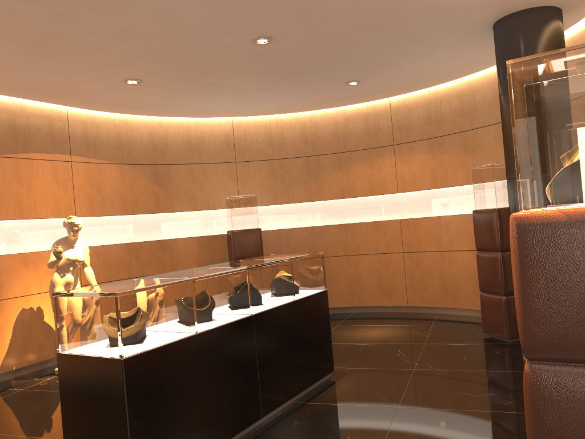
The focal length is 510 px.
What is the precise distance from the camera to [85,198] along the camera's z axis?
690 centimetres

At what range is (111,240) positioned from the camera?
7.17 meters

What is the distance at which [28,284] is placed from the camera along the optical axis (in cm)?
612

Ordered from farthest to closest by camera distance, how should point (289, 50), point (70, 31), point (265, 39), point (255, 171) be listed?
point (255, 171) > point (289, 50) > point (265, 39) > point (70, 31)

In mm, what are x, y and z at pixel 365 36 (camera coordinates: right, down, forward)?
(730, -1814, 5036)

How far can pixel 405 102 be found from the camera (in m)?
7.68

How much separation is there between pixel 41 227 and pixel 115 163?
145 centimetres

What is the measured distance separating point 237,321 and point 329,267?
4632mm

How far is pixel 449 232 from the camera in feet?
24.0

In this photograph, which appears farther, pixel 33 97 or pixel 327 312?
pixel 33 97

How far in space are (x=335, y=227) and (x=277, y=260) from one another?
13.3 feet

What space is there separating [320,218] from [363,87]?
2.28 m

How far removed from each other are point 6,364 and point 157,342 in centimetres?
383

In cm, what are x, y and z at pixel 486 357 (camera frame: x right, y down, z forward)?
(197, 140, 515)

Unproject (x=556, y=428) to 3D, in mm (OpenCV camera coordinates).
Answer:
(834, 661, 1599)

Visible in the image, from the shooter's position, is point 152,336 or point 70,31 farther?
point 70,31

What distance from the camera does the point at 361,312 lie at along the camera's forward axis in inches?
321

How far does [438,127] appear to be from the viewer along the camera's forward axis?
7356mm

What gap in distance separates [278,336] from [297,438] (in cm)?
83

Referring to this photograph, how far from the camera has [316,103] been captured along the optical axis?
7.72m

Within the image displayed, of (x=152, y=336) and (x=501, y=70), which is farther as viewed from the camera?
(x=501, y=70)

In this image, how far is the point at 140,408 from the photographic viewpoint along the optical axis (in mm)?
2906

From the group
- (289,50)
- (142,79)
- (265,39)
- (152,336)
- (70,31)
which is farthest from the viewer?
(142,79)
